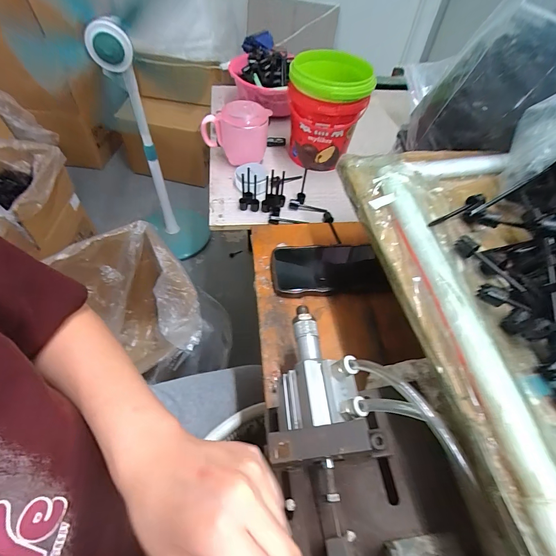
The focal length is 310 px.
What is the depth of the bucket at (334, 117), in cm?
55.4
